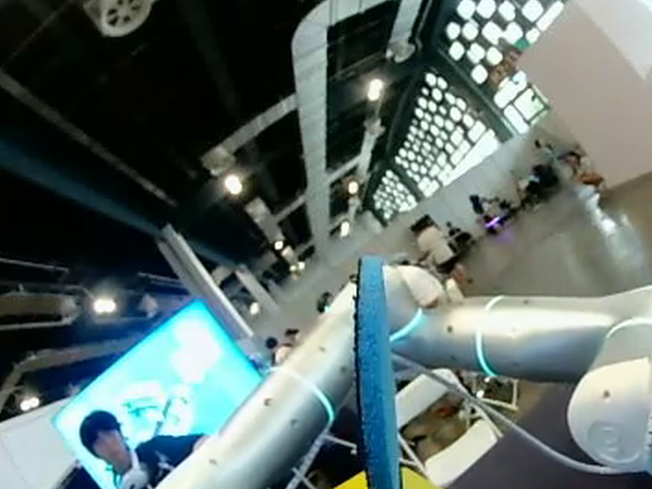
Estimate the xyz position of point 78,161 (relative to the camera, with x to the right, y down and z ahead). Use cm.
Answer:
(-354.0, -136.7, 468.3)

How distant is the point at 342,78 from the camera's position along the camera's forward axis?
6.35m

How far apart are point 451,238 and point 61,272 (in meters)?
6.99

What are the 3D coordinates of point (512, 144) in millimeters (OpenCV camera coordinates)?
(3470, -2086, 6779)

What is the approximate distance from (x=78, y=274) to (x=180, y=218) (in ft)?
6.75

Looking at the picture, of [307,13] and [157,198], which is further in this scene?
[157,198]

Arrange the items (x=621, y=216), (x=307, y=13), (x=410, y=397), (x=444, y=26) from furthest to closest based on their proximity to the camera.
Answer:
(x=444, y=26)
(x=307, y=13)
(x=621, y=216)
(x=410, y=397)

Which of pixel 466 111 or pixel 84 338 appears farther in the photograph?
pixel 466 111

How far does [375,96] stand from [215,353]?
637.5 cm

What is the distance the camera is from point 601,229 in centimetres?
403.6

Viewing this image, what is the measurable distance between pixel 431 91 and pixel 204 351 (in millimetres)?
7023

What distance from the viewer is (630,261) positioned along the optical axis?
2.80 m

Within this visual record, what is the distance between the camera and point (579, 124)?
5.19 metres

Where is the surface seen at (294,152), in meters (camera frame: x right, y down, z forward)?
(-0.625, -1.770, 7.291)

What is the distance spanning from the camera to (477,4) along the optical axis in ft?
18.84

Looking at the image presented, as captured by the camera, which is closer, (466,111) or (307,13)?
(307,13)

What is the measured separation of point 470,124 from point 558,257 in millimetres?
3734

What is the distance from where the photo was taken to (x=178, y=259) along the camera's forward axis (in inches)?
258.57

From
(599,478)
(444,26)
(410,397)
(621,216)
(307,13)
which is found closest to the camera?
(599,478)

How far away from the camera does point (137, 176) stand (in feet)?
18.43

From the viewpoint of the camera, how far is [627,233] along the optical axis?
3.35 m

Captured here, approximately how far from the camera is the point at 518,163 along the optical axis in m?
6.83

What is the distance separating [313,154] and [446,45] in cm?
341.3
